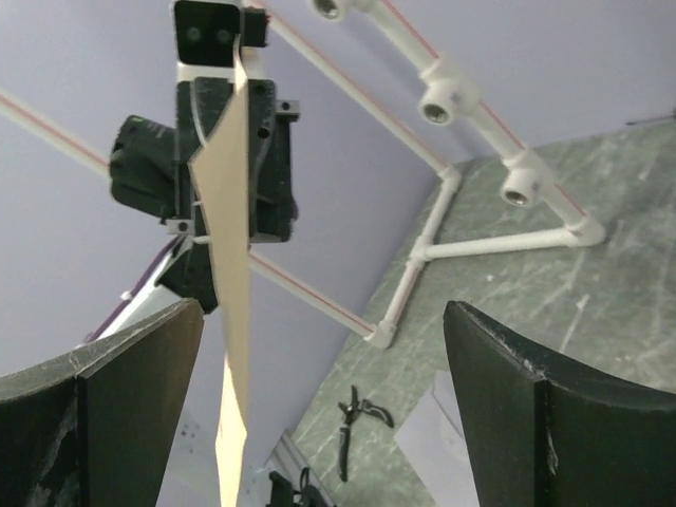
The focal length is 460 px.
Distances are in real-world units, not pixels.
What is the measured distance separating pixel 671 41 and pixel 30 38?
3.159 feet

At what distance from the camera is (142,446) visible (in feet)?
0.348

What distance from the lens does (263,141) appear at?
0.270 m

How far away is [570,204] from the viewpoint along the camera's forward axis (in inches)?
22.08

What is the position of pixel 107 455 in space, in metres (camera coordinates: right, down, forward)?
(-0.046, 0.040, 0.090)

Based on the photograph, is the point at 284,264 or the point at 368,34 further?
the point at 284,264

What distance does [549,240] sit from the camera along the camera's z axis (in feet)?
2.116

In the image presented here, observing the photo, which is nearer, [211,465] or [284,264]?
[211,465]

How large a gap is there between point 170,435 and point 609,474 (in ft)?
0.345

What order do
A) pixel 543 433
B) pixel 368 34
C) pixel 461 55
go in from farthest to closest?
1. pixel 368 34
2. pixel 461 55
3. pixel 543 433

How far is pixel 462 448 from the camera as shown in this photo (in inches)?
23.40

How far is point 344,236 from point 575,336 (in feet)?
1.819

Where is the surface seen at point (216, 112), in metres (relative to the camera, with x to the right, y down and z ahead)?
(-0.072, -0.083, 0.268)

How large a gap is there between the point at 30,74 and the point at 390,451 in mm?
867

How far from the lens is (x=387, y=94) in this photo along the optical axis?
0.976m

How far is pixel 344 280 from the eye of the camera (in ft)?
3.338

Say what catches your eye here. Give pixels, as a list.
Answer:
- letter (229, 232)

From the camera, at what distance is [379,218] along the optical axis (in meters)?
1.044
